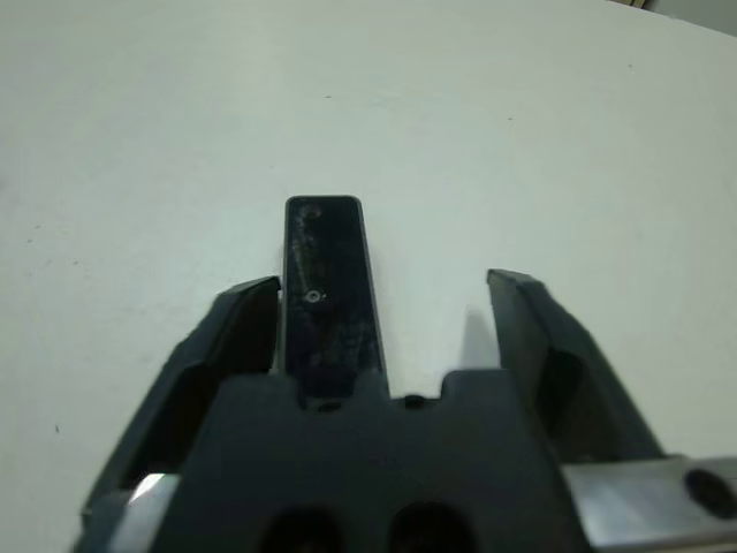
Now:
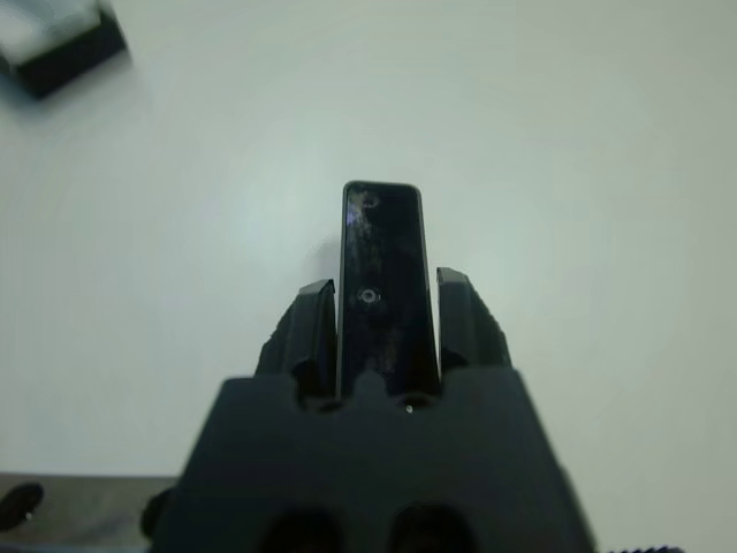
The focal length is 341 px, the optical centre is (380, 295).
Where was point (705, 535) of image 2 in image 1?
[714, 436]
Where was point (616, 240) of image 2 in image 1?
[514, 184]
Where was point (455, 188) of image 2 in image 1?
[344, 175]
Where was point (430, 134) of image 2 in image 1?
[306, 135]
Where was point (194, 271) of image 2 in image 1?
[54, 325]
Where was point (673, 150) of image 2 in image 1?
[540, 102]
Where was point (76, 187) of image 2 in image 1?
out of view
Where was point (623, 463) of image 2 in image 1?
hidden
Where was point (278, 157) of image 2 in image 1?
[143, 188]
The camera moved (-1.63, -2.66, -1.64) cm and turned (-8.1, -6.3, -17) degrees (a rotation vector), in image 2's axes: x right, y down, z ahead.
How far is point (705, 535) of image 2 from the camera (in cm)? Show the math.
Match in image 1: (714, 436)
Lens distortion: too large to triangulate
Depth by eye ~ 12.2 cm
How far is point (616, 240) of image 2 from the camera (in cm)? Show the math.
Match in image 1: (514, 184)
Lens distortion: small
Corrected for the turn = (514, 184) rotated by (8.1, 6.3, 17) degrees = (605, 176)
Parallax in y = 176 - 240 = -64 px
Pixels from centre = 176 - 295 = -119 px
Depth = (focal length * move down - pixels from centre * move ahead) / parallax = (341 * (-2.66) - (-119) * (-1.64)) / (-64) = (-907.06 - 195.16) / (-64) = -1102.22 / (-64) = 17.2 cm
